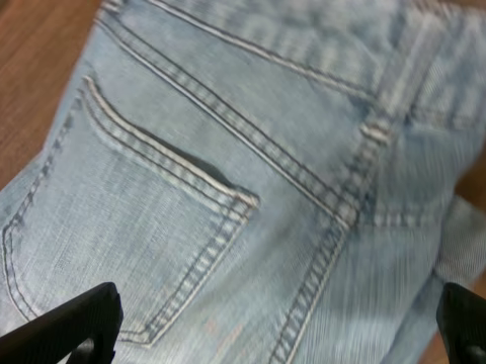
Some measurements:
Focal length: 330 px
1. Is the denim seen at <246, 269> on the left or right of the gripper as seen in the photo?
For the denim seen at <246, 269>, it's left.
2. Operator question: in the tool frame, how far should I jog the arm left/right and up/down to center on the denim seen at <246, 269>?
It's 1.8 cm left and 4.7 cm down.
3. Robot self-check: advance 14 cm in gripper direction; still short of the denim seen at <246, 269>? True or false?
False.
